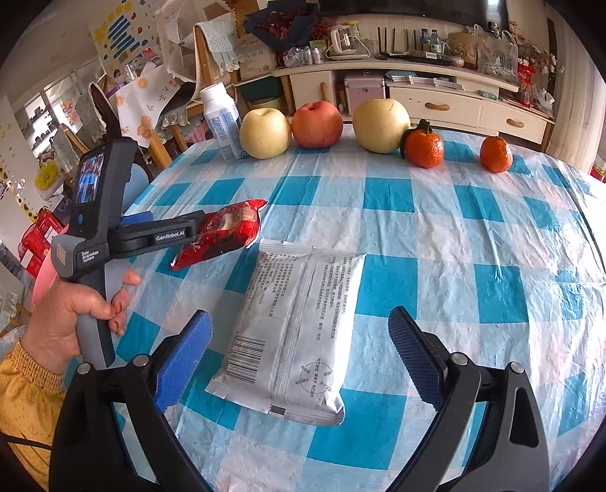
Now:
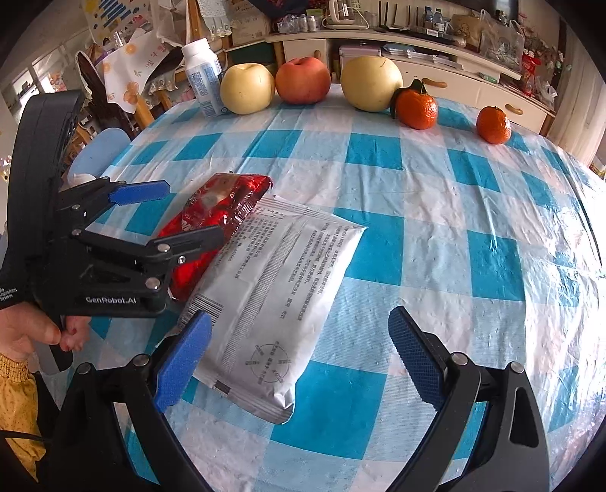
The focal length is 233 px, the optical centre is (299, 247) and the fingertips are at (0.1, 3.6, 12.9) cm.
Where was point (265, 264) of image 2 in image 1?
[293, 300]
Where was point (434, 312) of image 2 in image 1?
[446, 340]
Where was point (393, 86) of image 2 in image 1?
[402, 128]
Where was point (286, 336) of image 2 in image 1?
[325, 353]
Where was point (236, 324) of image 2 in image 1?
[281, 353]
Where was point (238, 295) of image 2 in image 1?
[276, 329]
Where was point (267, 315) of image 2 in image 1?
[305, 340]
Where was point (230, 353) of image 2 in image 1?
[281, 379]
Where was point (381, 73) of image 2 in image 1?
[390, 116]
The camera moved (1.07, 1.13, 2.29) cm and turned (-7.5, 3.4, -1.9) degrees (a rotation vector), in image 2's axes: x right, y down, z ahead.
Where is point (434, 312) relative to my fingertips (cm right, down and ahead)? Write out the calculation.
In image 1: (446, 340)
Lens distortion: too large to triangulate
Depth ≈ 12.6 cm
Right of the camera ≈ 8.6 cm
Down from the camera ≈ 4.1 cm
Offset = (right, down, depth) − fingertips = (8.6, 4.1, 12.6) − (0.1, 3.6, 12.9) = (8.5, 0.5, -0.3) cm
Would closing now pinch that exact spot? no
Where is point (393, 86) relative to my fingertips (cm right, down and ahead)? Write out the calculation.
In image 1: (402, 128)
Lens distortion: too large to triangulate
Depth ≈ 20.9 cm
Right of the camera ≈ 11.1 cm
Down from the camera ≈ -19.0 cm
Offset = (right, down, depth) − fingertips = (11.1, -19.0, 20.9) − (0.1, 3.6, 12.9) = (11.0, -22.6, 8.0) cm
Would closing now pinch that exact spot? no
